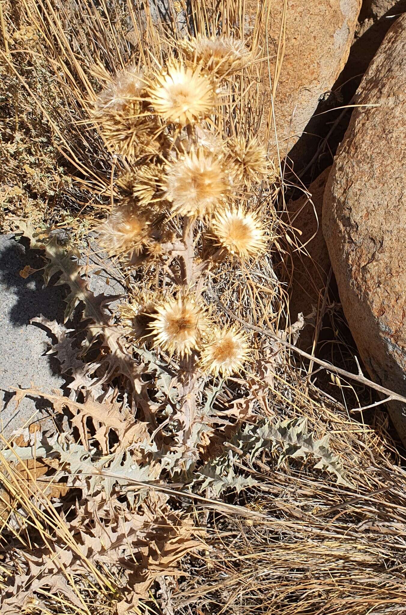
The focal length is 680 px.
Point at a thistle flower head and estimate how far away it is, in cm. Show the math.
Location: (127, 117)
Edges: (117, 74), (137, 157)
Apparent size = √((137 - 117)² + (157 - 74)²) = 85 px
True size ≈ 5.7 cm
Depth = focal length × true size / apparent size = 680 × 5.7 / 85 = 45.6 cm
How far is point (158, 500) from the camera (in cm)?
62.4
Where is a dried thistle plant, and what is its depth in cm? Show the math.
Location: (185, 219)
Edges: (182, 41), (188, 465)
Apparent size = √((188 - 182)² + (465 - 41)²) = 424 px
True size ≈ 30.8 cm
Depth = focal length × true size / apparent size = 680 × 30.8 / 424 = 49.4 cm
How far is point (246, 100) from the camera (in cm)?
73.8
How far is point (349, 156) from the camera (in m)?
0.698
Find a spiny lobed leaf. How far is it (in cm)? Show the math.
Location: (272, 443)
Edges: (196, 473), (328, 441)
Apparent size = √((328 - 196)² + (473 - 441)²) = 136 px
True size ≈ 11.9 cm
Depth = focal length × true size / apparent size = 680 × 11.9 / 136 = 59.5 cm
